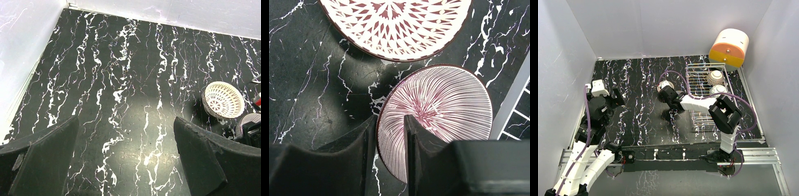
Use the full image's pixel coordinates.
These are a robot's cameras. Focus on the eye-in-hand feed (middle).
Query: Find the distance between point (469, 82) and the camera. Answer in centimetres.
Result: The camera is 15.1 centimetres from point (469, 82).
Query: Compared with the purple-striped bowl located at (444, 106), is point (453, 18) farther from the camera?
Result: No
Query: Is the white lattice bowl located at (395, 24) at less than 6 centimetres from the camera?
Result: No
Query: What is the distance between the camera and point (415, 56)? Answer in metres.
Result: Looks like 0.117 metres.
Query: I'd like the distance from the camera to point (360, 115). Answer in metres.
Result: Approximately 0.173 metres.
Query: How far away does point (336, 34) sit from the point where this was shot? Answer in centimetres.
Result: Point (336, 34) sits about 15.2 centimetres away.
